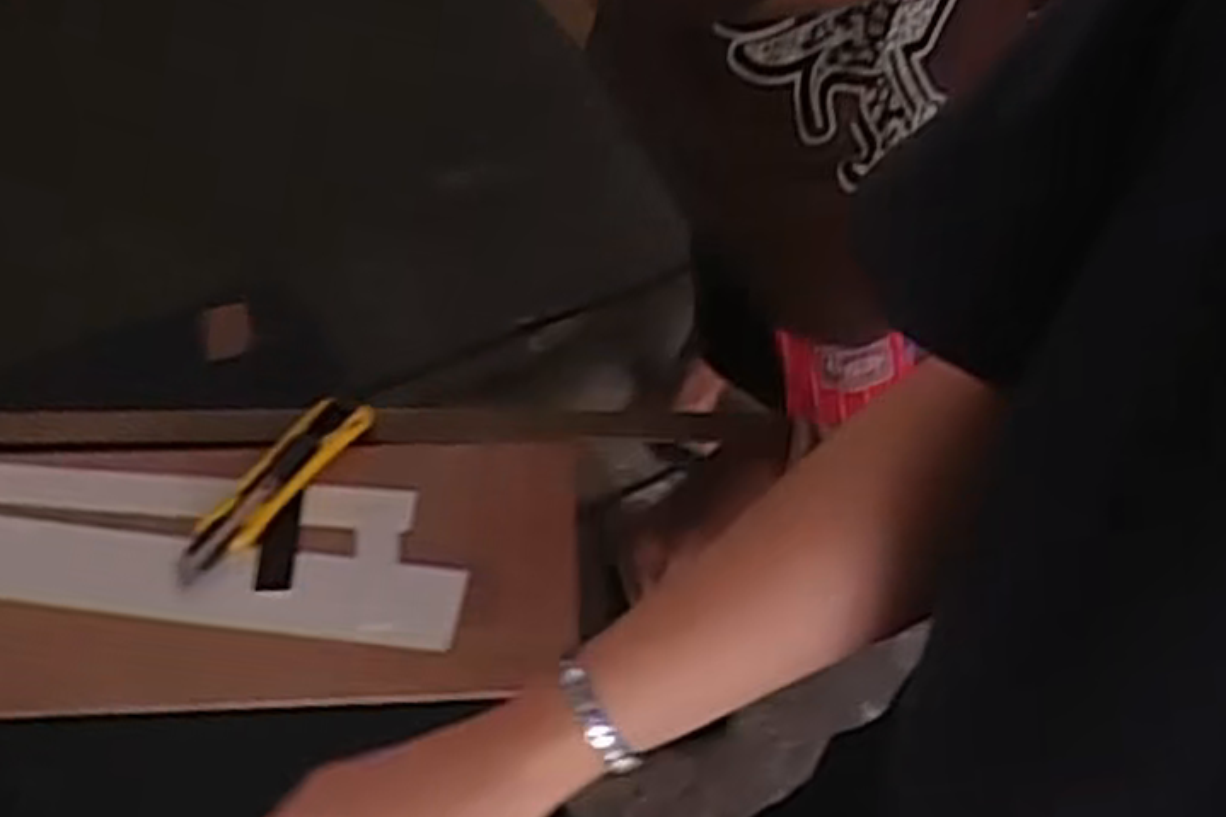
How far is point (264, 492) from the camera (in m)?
0.822
